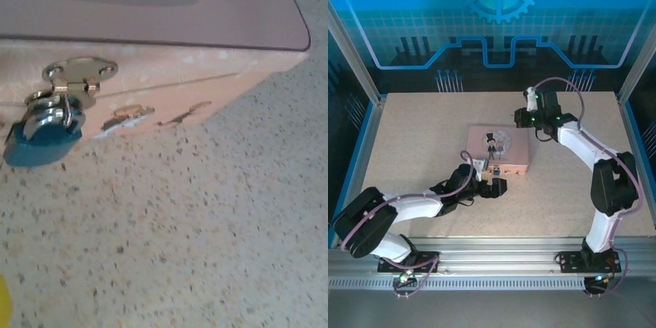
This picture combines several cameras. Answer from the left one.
Is the gripper lined up with the padlock at pixel [43, 143] to within 2.6 centimeters? Answer yes or no.
=> no
Estimate the vertical offset, in the tool frame, from the end-effector axis to the pink tin at pixel [161, 31]. (in centimetres)
=> up 6.0 centimeters
distance camera the pink tin at pixel [161, 31]
(in centimetres)
=> 11.1 centimeters
What is the depth value of the padlock at pixel [43, 143] (centimetres)?
=> 12.9 centimeters
How far sideways must you move the gripper to be aligned with the pink tin at pixel [161, 31] (centimetres)?
=> left 0.7 centimeters
